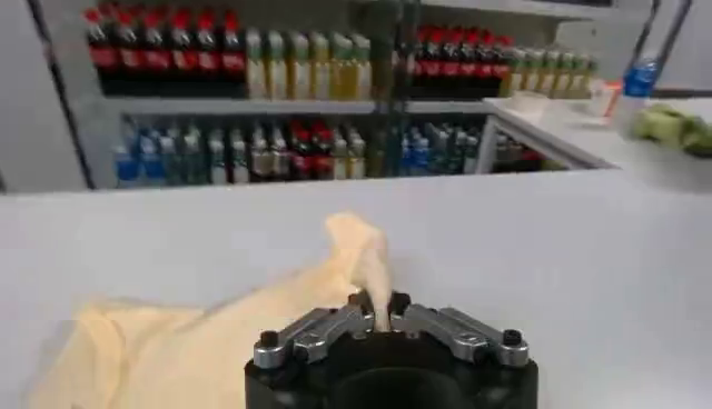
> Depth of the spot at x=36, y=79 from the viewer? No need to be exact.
Close to 115 centimeters.
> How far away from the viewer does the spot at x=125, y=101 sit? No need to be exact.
110 centimeters.
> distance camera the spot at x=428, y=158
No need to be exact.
Around 148 centimeters.
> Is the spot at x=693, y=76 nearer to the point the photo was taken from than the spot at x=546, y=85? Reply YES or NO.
NO
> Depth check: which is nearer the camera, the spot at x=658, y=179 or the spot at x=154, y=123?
The spot at x=658, y=179, it seems.
